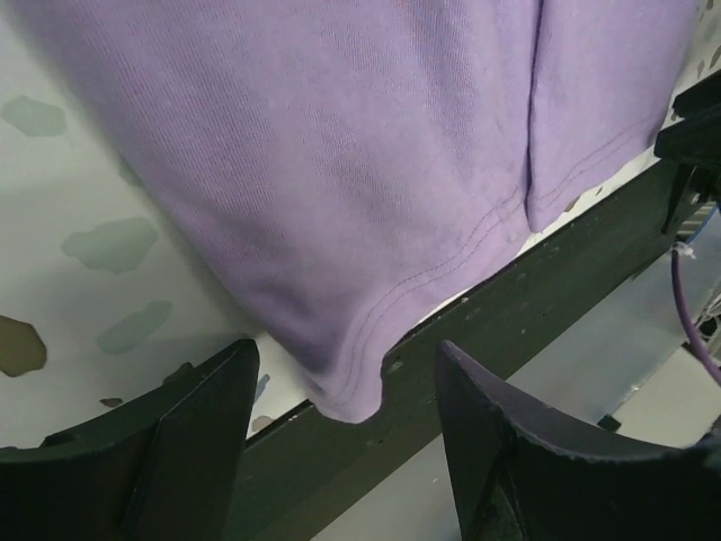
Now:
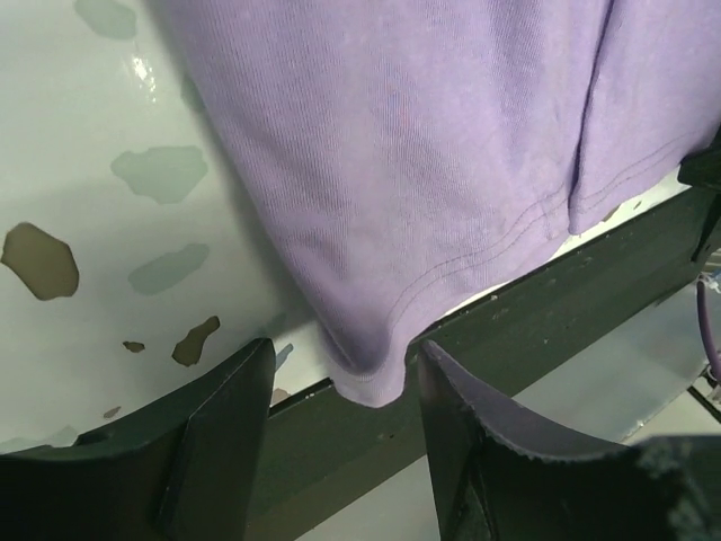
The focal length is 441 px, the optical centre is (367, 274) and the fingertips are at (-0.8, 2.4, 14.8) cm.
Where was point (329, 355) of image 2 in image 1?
[304, 381]
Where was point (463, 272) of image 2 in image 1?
[427, 285]
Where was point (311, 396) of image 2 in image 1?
[294, 417]
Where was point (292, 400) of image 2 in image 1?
[276, 424]
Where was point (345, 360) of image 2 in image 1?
[318, 385]
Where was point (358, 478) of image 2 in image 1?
[352, 485]
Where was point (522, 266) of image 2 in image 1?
[486, 270]
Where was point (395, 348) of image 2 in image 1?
[369, 366]
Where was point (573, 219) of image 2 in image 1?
[532, 218]
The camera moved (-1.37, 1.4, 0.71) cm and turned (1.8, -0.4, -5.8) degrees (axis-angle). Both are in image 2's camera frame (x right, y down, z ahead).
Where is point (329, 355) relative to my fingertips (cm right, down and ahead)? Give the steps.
Match in image 1: (304, 381)
Lens distortion: small
Without the rotation = (304, 381) rotated by (-1.8, 0.4, 5.8) degrees = (295, 389)
Disparity in x = 295 - 329 = -34 px
Pixels from centre = 295 - 367 = -72 px
Depth = (focal length × move right - pixels from centre × move ahead) / disparity = (441 × (-1.37) - (-72) × 0.71) / (-34) = (-604.17 - (-51.12)) / (-34) = -553.05 / (-34) = 16.3 cm
Right of the camera = (x - centre x) × depth / focal length = (329 - 367) × 16.3 / 441 = -1.4 cm
Down from the camera = (y - centre y) × depth / focal length = (355 - 274) × 16.3 / 441 = 3.0 cm
Offset = (right, down, depth) - fingertips = (-1.4, 3.0, 16.3) - (-0.8, 2.4, 14.8) = (-0.6, 0.6, 1.5) cm
Between the fingers? maybe
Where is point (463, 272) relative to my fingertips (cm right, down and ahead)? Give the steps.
Match in image 1: (427, 285)
Lens distortion: small
Without the rotation = (427, 285) rotated by (-1.8, 0.4, 5.8) degrees = (428, 305)
Disparity in x = 428 - 463 = -35 px
Pixels from centre = 428 - 367 = 61 px
Depth = (focal length × move right - pixels from centre × move ahead) / disparity = (441 × (-1.37) - 61 × 0.71) / (-35) = (-604.17 - 43.31) / (-35) = -647.48 / (-35) = 18.5 cm
Right of the camera = (x - centre x) × depth / focal length = (463 - 367) × 18.5 / 441 = 4.0 cm
Down from the camera = (y - centre y) × depth / focal length = (272 - 274) × 18.5 / 441 = -0.1 cm
Offset = (right, down, depth) - fingertips = (4.0, -0.1, 18.5) - (-0.8, 2.4, 14.8) = (4.8, -2.5, 3.7) cm
Between the fingers? no
